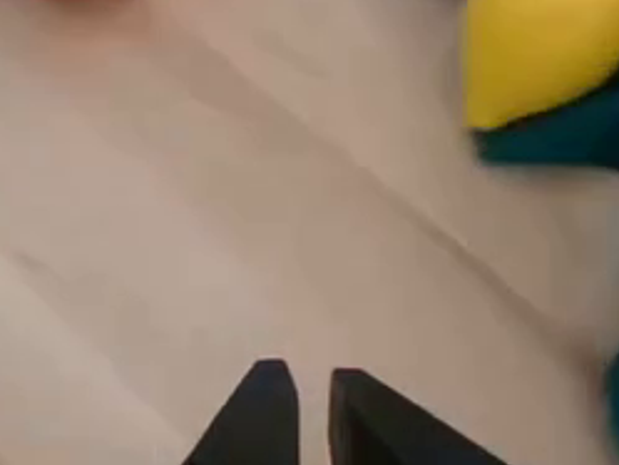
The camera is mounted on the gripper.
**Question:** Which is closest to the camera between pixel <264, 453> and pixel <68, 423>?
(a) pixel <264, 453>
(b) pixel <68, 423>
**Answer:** a

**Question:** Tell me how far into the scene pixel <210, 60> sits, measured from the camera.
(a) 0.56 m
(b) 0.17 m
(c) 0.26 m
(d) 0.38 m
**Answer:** c

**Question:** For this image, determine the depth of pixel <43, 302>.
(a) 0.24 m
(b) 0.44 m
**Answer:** a

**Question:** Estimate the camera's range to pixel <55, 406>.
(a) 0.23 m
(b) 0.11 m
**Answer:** a

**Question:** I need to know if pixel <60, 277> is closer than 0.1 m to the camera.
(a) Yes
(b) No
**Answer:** b

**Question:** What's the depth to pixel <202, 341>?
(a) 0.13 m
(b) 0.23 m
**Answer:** b

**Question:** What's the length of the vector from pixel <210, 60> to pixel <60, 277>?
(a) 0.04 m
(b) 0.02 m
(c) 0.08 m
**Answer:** c

